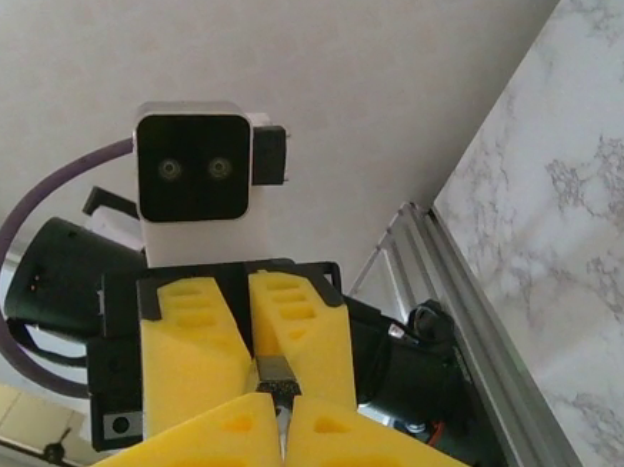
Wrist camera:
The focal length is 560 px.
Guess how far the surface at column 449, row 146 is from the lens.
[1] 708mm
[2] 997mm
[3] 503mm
1

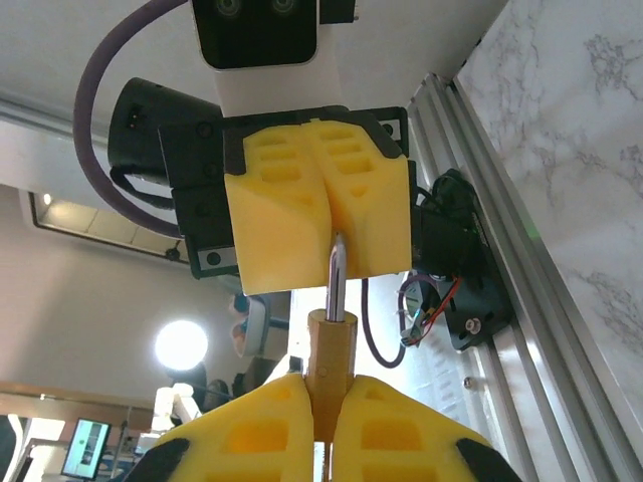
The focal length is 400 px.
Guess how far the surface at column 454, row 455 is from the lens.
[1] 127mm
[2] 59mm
2

